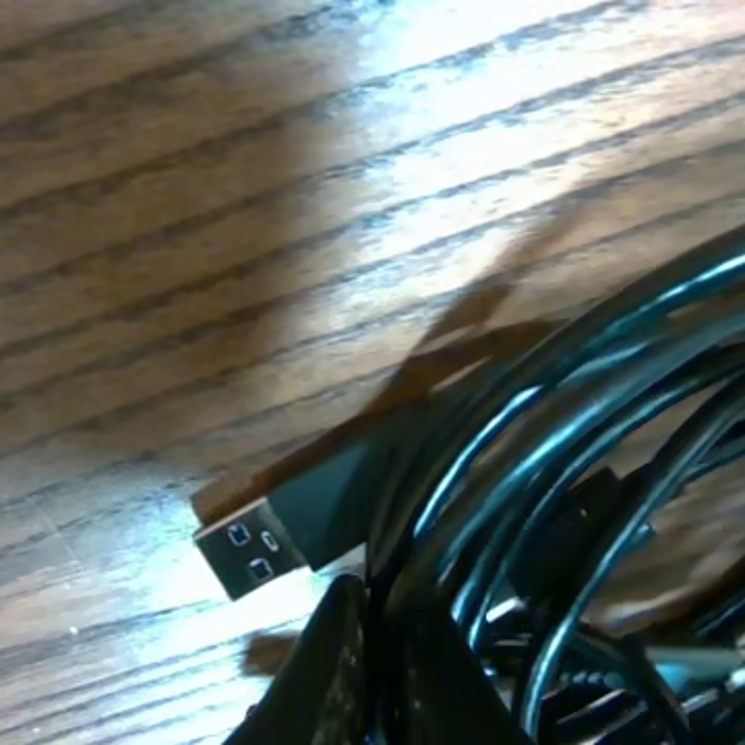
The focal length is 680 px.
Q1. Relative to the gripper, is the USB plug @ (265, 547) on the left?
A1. yes

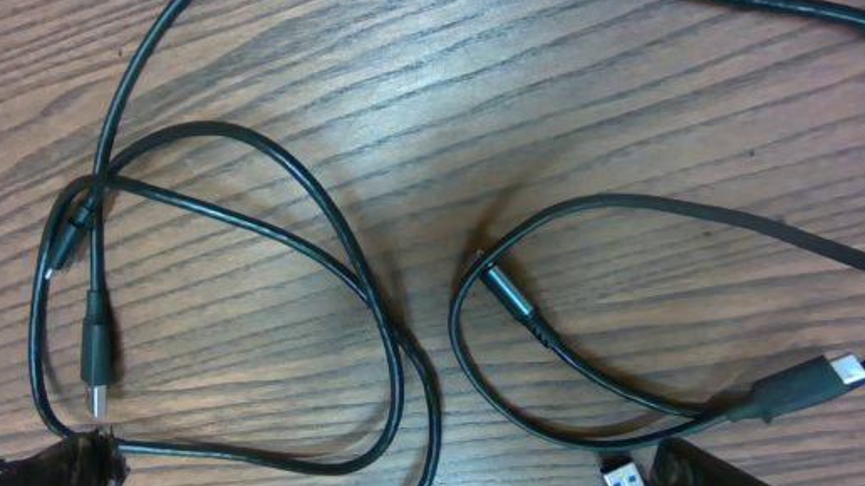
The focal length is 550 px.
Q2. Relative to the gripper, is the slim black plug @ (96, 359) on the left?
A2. yes

